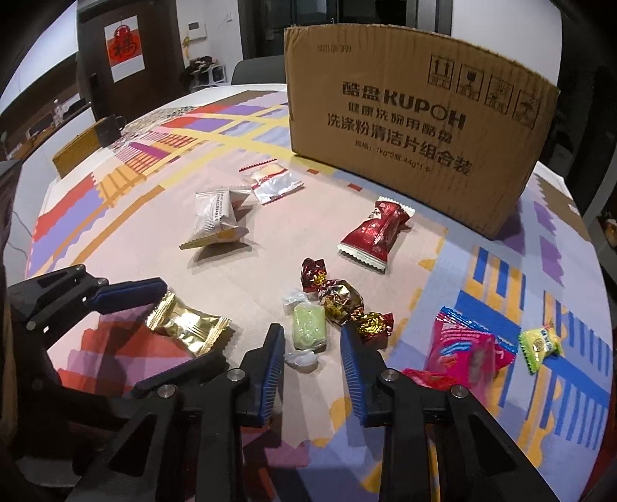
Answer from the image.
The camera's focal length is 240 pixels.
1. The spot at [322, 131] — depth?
Looks like 20.3cm.
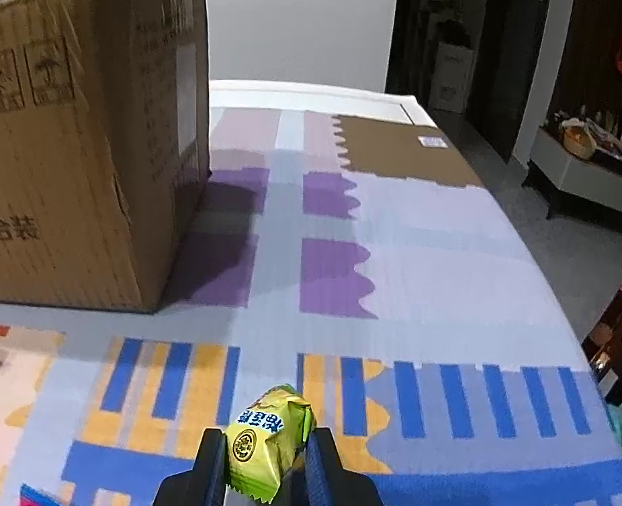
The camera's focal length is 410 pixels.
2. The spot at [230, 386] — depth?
Looks like 15.8cm.
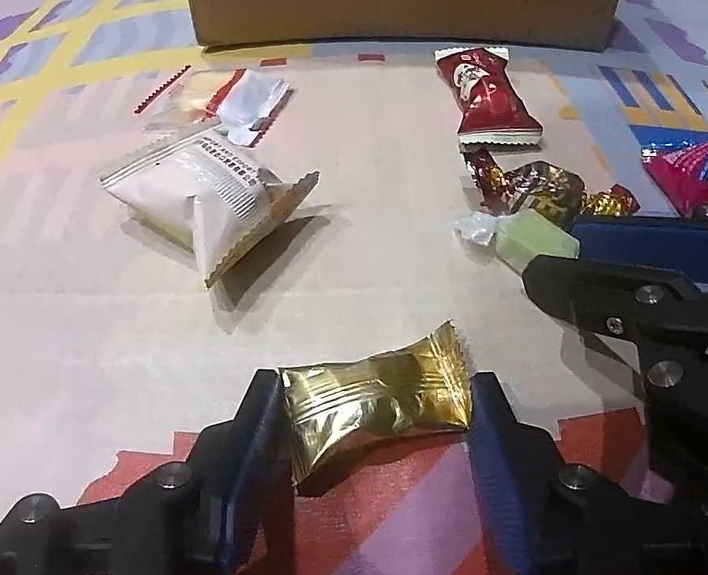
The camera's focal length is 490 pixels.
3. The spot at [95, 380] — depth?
Looks like 12.9cm.
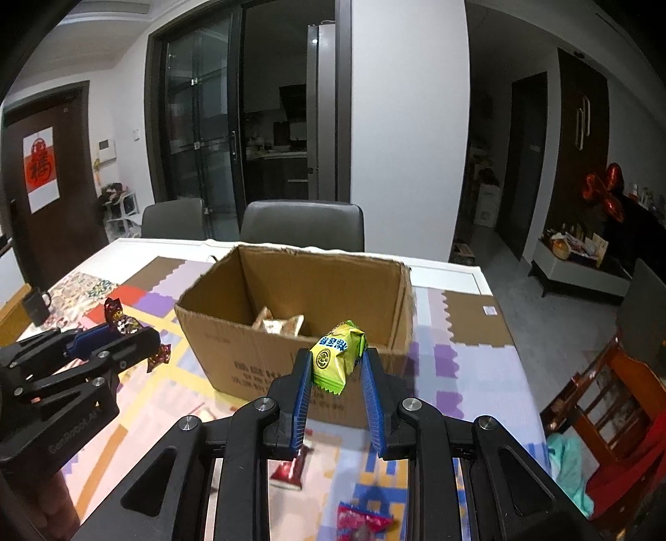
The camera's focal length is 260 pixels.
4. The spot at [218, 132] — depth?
Looks like 133.9cm.
